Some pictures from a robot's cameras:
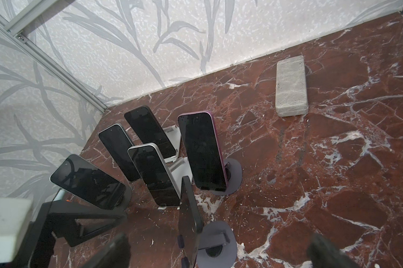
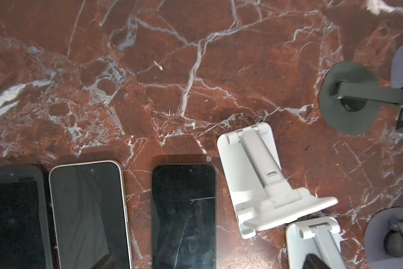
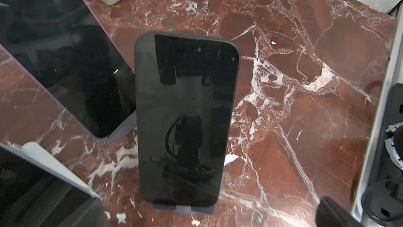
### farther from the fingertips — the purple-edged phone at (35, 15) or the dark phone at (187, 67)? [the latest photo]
The purple-edged phone

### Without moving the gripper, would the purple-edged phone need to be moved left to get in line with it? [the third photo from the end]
No

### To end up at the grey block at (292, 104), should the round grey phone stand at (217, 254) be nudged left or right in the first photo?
Right

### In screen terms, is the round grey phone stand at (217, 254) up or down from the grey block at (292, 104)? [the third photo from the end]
Down

